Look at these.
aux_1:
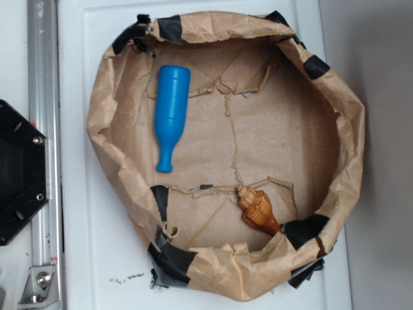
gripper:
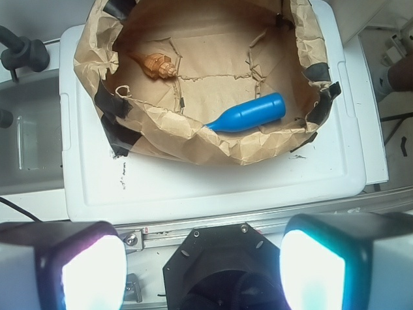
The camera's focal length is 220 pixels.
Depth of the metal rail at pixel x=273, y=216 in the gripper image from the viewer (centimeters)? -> 30.5 centimeters.
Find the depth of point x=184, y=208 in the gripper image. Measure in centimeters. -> 29.8 centimeters.
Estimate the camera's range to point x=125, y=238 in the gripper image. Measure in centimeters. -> 29.4 centimeters.
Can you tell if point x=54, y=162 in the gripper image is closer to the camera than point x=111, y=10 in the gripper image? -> No.
